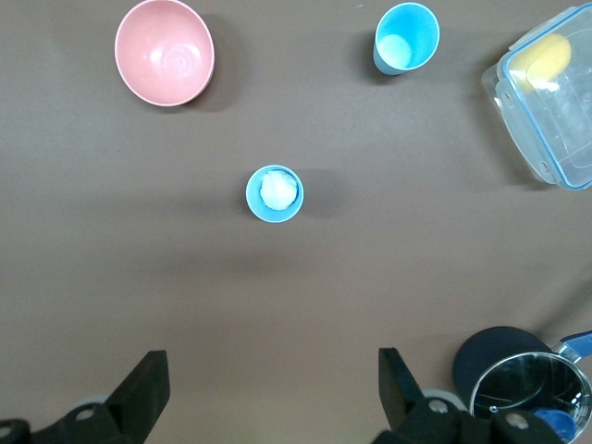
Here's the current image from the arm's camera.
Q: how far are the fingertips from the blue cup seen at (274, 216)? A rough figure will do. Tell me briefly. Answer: Around 38cm, I'd say.
